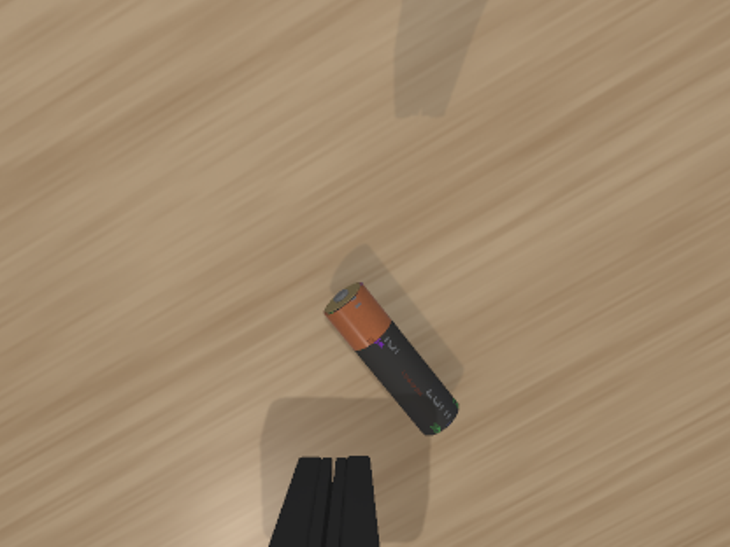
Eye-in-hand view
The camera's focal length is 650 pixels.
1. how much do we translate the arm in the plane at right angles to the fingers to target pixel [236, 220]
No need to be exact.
To point right at pixel [236, 220], I need to shift 3cm to the left and 4cm up.
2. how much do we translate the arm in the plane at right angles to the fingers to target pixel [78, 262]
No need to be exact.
To point right at pixel [78, 262], I need to shift 8cm to the left and 2cm up.
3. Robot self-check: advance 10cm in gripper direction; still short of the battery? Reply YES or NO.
NO
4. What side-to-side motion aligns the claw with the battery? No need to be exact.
I need to move sideways to line up with the battery, and the move is 1cm to the right.
